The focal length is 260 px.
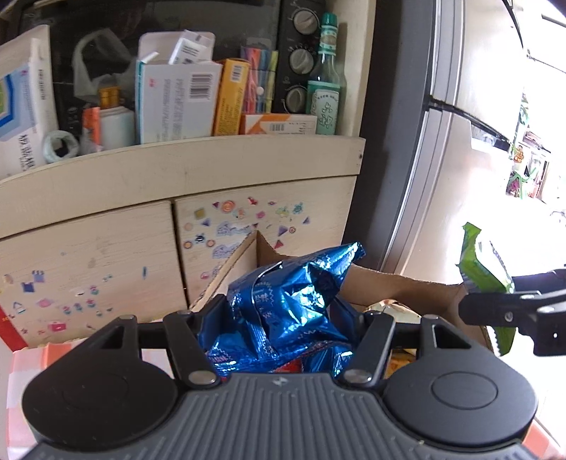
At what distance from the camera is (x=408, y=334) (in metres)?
0.085

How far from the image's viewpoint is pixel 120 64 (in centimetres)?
22.1

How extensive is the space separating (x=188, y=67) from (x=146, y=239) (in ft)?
0.582

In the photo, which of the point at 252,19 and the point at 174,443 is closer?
the point at 174,443

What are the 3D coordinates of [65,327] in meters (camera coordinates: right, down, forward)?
(-0.276, 0.117, 0.241)

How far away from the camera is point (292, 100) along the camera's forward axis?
1.151 feet

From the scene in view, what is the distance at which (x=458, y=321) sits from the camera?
25.4cm

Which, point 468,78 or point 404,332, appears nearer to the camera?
point 404,332

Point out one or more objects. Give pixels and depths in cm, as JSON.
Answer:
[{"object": "bottle", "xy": [325, 78], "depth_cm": 32.3}, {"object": "cabinet", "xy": [177, 166], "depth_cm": 24.0}, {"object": "crumpled foil snack bag", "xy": [283, 301], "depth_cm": 11.4}, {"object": "open cardboard box", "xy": [407, 290], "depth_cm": 29.8}]

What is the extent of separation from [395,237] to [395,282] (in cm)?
15.6

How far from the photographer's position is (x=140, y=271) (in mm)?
270

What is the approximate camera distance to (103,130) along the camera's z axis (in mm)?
200

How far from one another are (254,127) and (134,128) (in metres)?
0.138

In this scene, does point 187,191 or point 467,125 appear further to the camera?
point 467,125

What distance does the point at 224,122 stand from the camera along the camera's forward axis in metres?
0.271

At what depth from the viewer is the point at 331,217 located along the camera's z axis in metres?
0.393

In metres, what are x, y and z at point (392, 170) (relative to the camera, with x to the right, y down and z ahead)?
(0.192, -0.114, 0.411)

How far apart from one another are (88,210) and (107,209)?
0.068 ft
